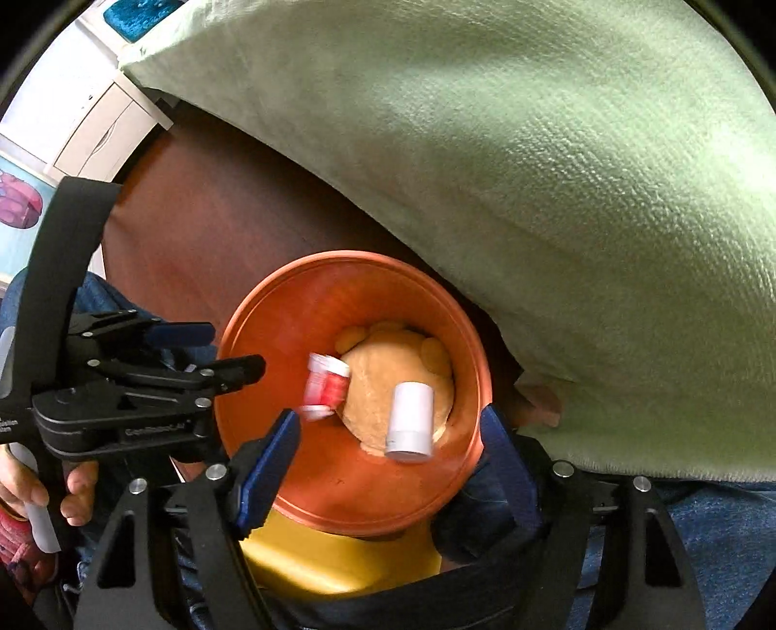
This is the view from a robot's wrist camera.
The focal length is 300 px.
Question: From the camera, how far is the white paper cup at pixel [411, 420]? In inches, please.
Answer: 12.0 inches

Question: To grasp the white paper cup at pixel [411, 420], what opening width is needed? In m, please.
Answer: 0.047 metres

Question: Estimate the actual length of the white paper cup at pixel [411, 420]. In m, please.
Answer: 0.085 metres

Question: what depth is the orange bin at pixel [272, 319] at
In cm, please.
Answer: 27.4 centimetres

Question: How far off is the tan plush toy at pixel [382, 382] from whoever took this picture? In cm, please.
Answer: 36.5 centimetres

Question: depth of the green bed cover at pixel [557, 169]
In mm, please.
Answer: 74 millimetres

